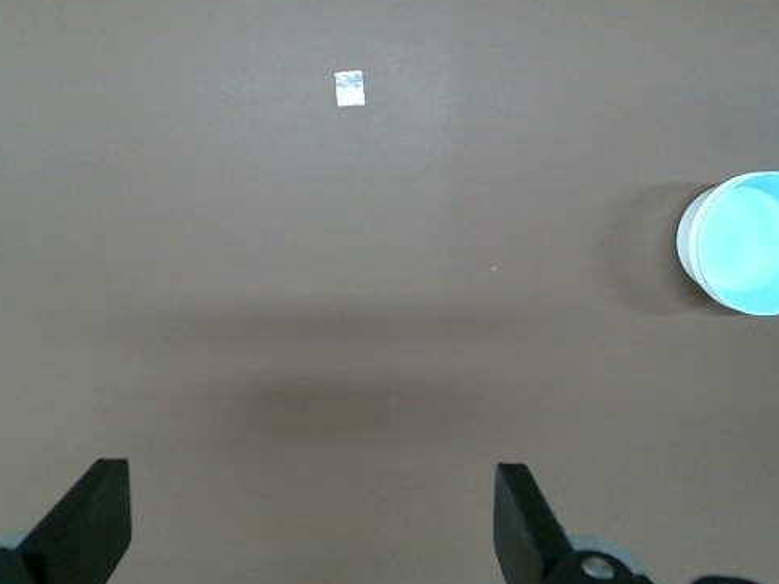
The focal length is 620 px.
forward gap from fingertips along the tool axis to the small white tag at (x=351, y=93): 40.0 cm
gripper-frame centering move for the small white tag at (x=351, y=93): right by 0.7 cm / up by 15.8 cm
